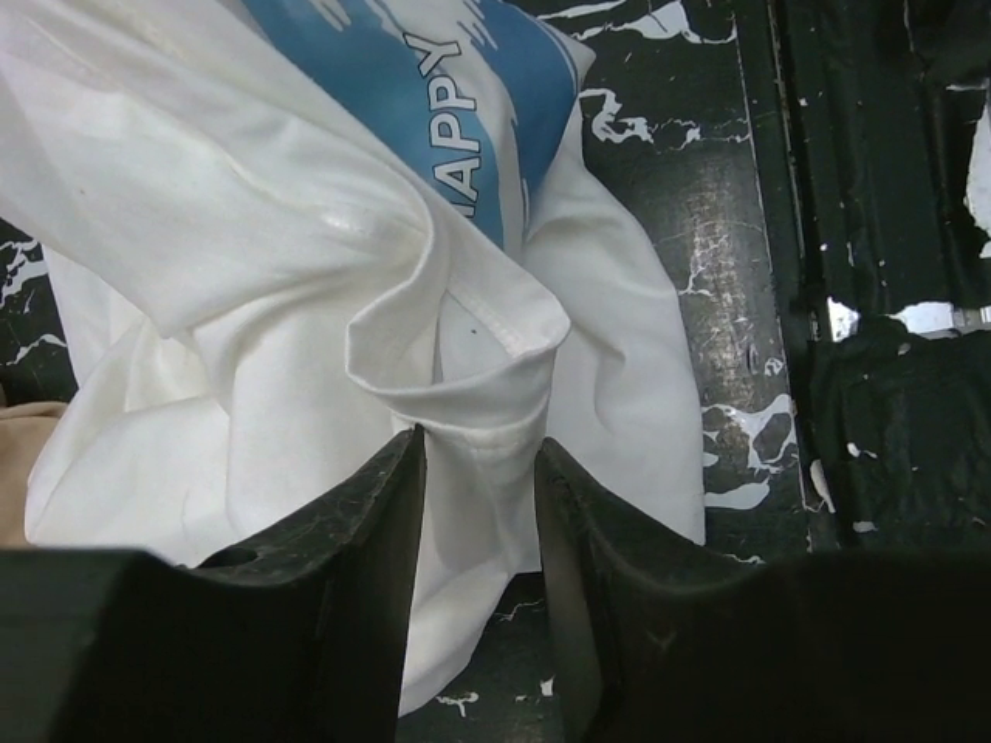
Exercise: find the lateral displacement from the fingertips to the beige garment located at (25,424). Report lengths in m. 0.191 m to the left
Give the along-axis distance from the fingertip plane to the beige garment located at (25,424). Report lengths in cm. 6.3 cm
